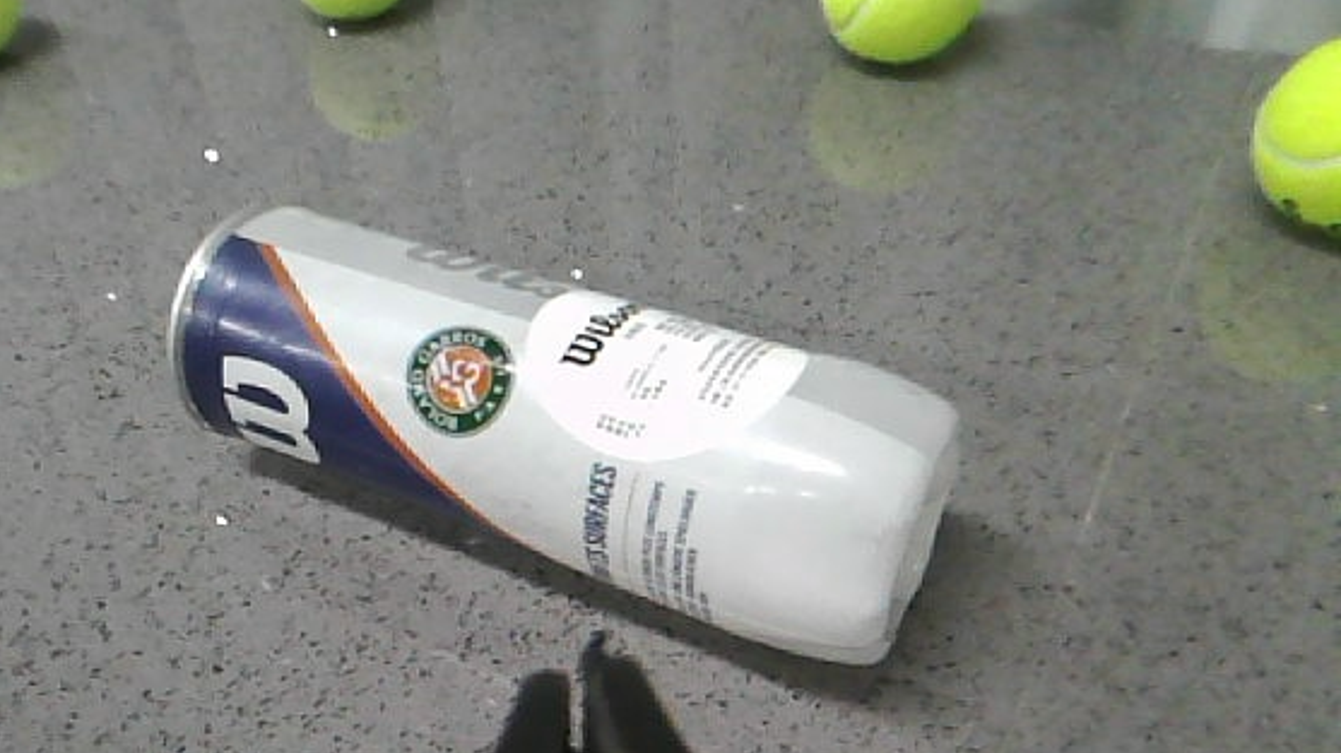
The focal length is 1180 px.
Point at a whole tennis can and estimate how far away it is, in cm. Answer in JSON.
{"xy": [749, 482], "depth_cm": 27.4}
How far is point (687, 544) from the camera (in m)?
0.28
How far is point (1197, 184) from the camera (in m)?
0.46
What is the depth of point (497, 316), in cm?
31.0
